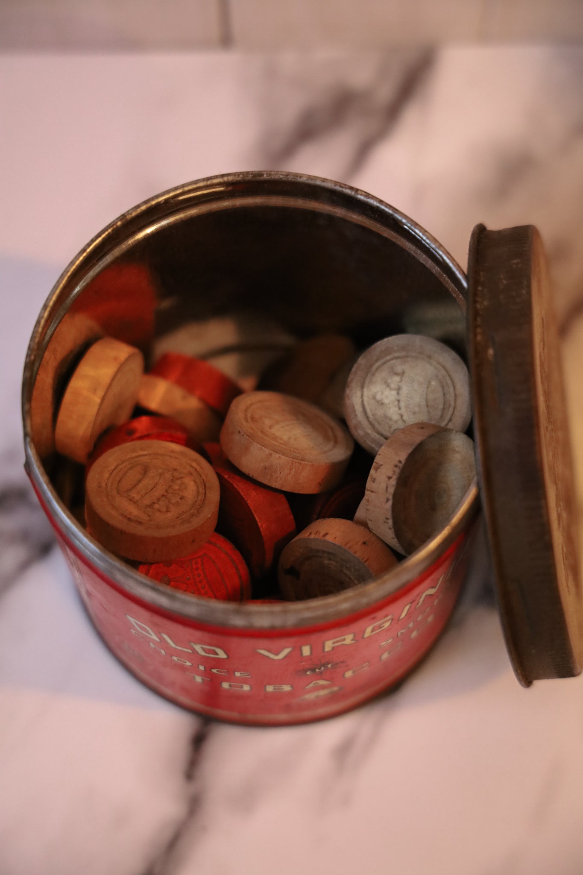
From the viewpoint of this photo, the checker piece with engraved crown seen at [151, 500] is 29.1 centimetres away.
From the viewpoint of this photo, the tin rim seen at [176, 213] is 31.3 centimetres away.
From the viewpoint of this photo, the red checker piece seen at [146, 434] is 31.4 centimetres away.
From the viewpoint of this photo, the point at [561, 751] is 30.1 centimetres away.
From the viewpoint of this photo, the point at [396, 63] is 38.7 centimetres away.
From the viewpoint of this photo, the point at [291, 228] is 32.5 centimetres away.
